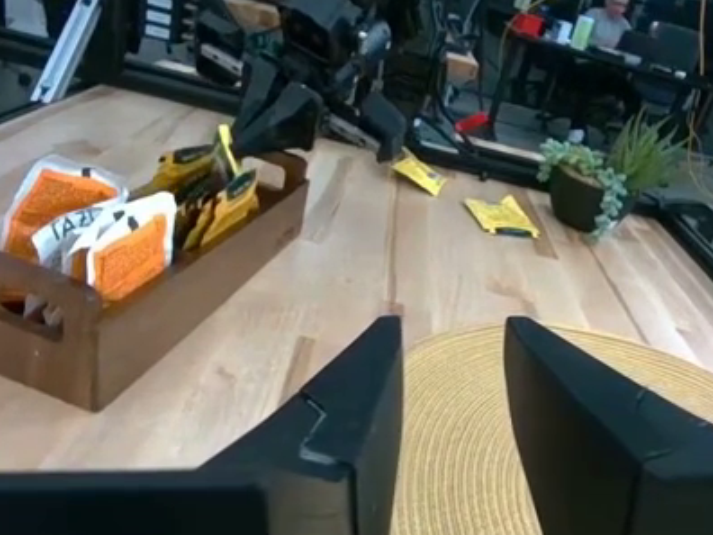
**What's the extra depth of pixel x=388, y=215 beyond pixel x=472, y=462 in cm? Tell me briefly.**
Roughly 26.3 centimeters.

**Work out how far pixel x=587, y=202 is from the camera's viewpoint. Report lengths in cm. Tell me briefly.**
About 61.1 centimeters from the camera.

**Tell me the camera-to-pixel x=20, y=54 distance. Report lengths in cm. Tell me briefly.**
74.0 centimeters or so.

